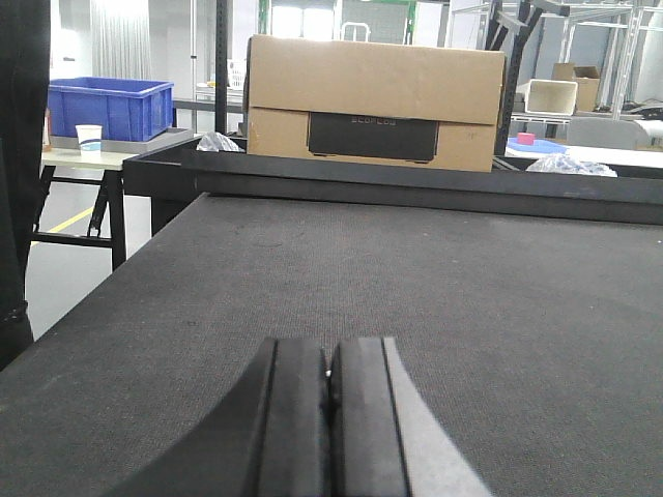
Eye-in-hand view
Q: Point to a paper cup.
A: column 89, row 136
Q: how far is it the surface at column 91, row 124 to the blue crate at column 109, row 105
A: Best guess: 7.4 cm.
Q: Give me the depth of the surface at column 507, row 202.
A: 92.8 cm.
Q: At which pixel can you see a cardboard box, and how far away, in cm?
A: column 373, row 97, 91.3 cm
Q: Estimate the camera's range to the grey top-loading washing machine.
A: I can't see the grey top-loading washing machine here.
